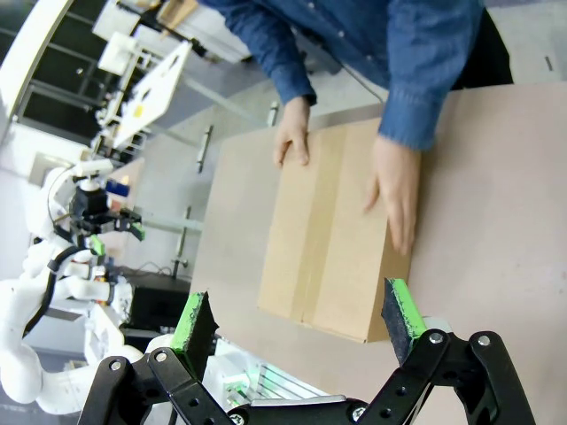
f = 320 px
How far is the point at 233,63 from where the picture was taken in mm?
Approximately 3144 mm.
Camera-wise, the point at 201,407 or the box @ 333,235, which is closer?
The point at 201,407.
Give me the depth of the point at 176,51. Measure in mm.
Approximately 1931 mm.
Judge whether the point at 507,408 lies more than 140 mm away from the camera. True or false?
False.
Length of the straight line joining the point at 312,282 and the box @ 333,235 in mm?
Approximately 86 mm.
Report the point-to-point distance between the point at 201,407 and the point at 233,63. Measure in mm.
Approximately 3547 mm.
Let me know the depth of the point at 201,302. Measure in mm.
Approximately 133 mm.
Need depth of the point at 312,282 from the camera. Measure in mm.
Approximately 523 mm.
